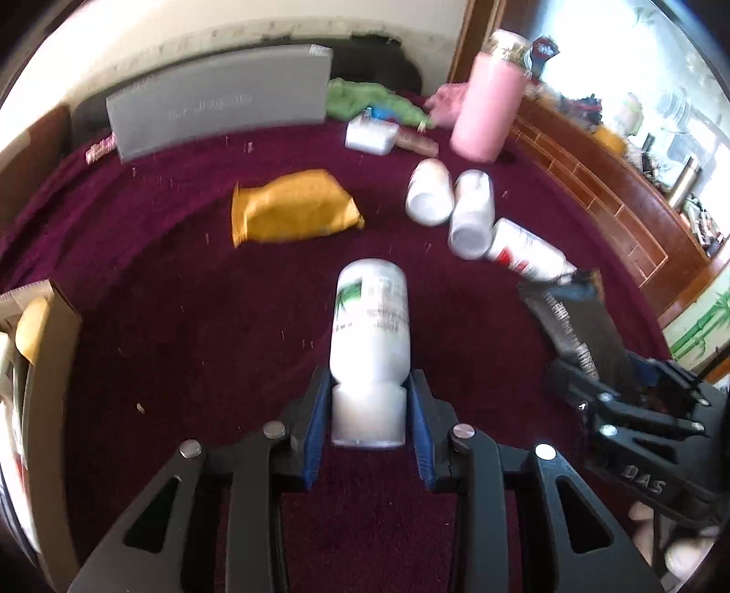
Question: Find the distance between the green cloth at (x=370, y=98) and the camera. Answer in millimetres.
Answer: Approximately 324 mm.

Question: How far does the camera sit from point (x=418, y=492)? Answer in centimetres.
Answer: Maybe 10.1 cm.

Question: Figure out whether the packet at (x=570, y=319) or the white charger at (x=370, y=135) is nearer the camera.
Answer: The nearer one is the packet.

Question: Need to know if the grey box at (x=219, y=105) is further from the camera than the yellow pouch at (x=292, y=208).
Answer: yes

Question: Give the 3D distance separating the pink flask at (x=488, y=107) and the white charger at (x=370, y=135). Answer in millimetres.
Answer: Around 145 mm, point to point.

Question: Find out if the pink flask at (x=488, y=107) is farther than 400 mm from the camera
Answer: no

